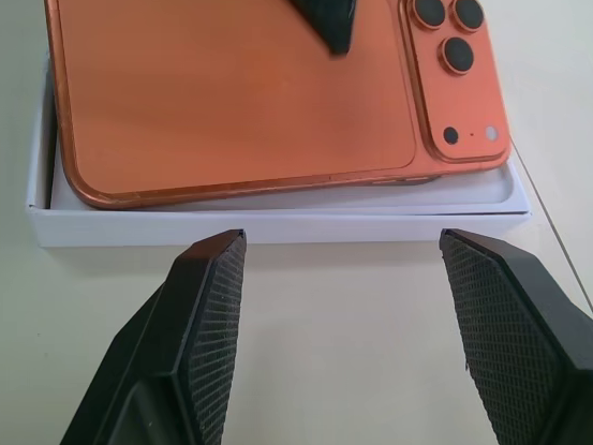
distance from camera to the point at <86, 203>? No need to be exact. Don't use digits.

one hundred seventeen millimetres

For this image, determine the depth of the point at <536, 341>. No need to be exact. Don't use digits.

sixty-one millimetres

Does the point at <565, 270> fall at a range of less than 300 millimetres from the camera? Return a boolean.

true

